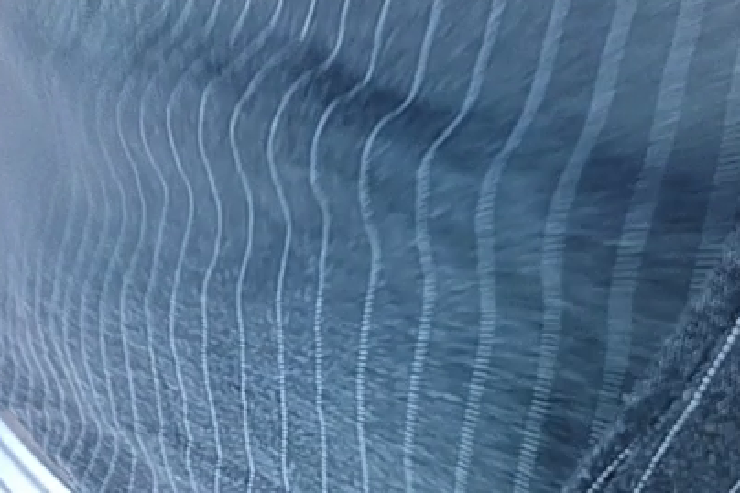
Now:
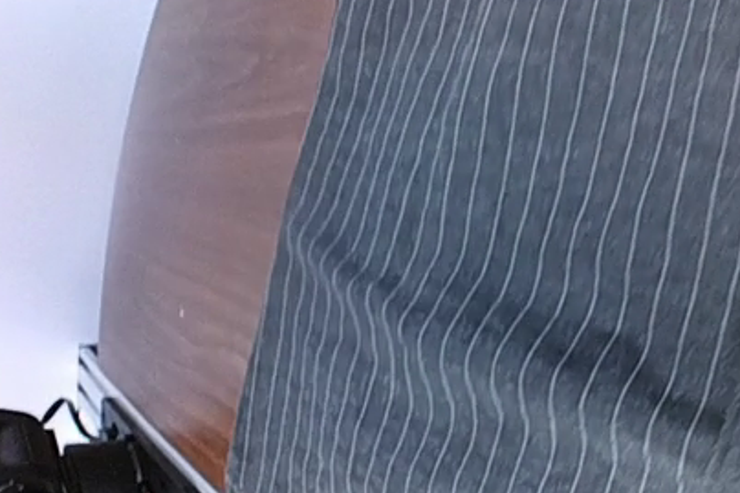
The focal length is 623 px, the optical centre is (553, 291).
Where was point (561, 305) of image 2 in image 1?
[242, 21]
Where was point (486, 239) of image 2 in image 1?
out of view
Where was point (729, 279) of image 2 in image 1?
out of view
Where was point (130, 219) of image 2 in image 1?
out of view
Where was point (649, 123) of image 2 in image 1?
out of view
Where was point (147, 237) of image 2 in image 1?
out of view
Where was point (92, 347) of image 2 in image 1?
out of view
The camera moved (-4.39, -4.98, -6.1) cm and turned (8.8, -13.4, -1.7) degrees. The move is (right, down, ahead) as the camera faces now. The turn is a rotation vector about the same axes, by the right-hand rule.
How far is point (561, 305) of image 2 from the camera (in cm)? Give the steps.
Same point in image 1: (242, 21)
Lens distortion: too large to triangulate
Depth ~ 20.8 cm
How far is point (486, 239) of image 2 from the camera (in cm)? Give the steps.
Same point in image 1: out of view, so can't triangulate
Depth ~ 22.7 cm
